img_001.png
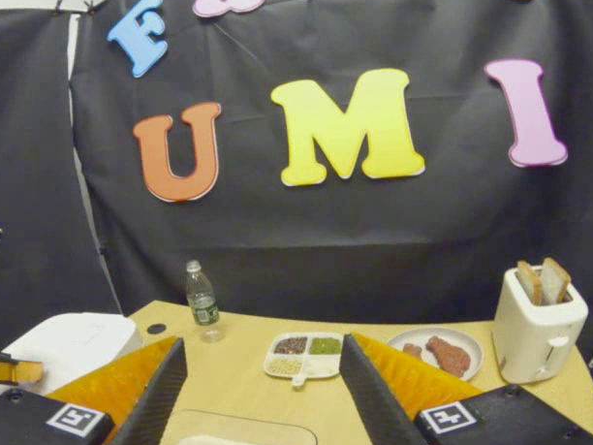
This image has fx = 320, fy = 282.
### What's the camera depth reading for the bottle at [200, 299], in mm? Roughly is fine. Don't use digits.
Six hundred fifty-five millimetres.

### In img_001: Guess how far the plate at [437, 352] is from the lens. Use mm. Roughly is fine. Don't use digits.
Five hundred twenty-one millimetres.

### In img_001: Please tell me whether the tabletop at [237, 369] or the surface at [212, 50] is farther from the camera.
The surface at [212, 50].

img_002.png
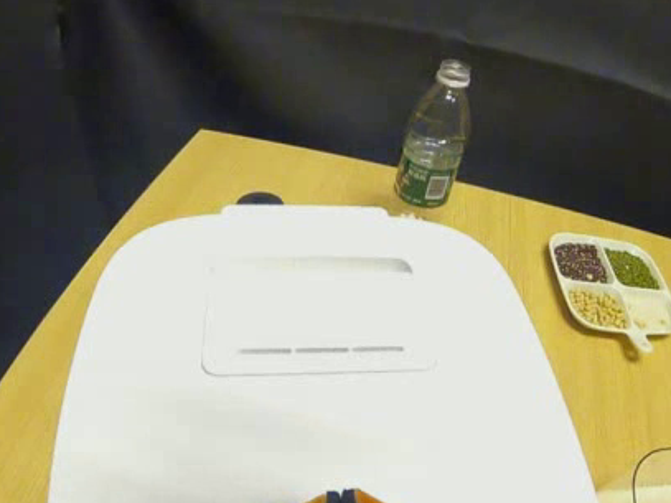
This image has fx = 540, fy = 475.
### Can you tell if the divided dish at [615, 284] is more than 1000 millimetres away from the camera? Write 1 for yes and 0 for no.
0

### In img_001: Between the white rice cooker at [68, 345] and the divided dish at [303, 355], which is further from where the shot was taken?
The divided dish.

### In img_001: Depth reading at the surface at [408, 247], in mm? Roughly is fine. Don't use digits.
Seven hundred forty-two millimetres.

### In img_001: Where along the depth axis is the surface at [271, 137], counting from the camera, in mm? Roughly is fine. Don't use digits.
Eight hundred two millimetres.

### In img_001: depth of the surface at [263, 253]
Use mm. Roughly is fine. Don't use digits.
Eight hundred fifty-three millimetres.

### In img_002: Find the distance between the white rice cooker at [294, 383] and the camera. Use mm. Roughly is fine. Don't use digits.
Two hundred five millimetres.

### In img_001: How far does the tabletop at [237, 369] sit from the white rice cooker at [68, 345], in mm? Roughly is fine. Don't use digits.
Three hundred forty-two millimetres.

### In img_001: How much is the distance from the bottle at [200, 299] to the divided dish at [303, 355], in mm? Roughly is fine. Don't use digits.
Two hundred sixty-seven millimetres.

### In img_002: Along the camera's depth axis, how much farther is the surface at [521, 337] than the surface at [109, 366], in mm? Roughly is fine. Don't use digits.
Thirty-two millimetres.

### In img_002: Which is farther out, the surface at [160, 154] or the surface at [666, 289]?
The surface at [160, 154].

